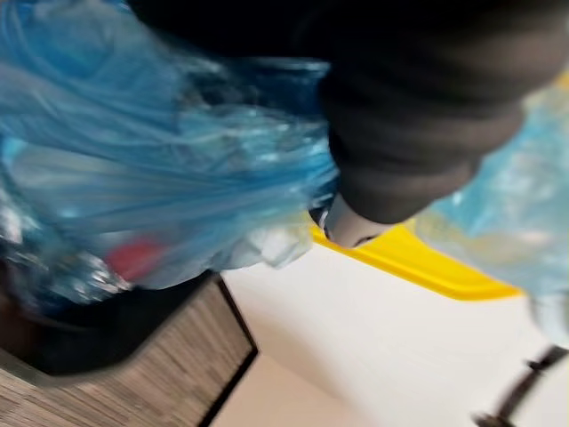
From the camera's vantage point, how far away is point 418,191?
0.076m

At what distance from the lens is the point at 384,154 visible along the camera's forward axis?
6.7cm

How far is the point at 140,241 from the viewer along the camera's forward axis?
0.423 feet

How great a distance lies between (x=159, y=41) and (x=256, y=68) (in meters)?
0.035

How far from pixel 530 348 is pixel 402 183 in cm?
41.2

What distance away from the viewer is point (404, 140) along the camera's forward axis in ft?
0.204

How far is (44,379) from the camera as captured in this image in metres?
0.215

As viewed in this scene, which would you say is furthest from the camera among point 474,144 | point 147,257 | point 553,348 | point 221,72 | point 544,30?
point 553,348

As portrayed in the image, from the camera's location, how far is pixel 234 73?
0.270 feet

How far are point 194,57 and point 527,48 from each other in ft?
0.270

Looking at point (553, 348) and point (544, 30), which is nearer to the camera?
point (544, 30)

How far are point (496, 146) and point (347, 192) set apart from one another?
0.040 meters

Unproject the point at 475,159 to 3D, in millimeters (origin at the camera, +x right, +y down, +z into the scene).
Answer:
(46, -15, 68)

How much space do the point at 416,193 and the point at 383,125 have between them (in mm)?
25

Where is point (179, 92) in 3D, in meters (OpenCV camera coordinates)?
(-0.039, -0.043, 0.091)

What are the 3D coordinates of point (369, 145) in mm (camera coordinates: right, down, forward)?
(19, -19, 67)

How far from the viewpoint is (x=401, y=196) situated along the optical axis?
7.9cm

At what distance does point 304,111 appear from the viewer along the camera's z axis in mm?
86

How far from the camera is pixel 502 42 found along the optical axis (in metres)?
0.042

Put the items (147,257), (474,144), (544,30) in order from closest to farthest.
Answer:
1. (544,30)
2. (474,144)
3. (147,257)

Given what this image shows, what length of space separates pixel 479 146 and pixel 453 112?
0.58 inches

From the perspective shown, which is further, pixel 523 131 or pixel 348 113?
pixel 523 131

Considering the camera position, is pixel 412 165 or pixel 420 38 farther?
pixel 412 165
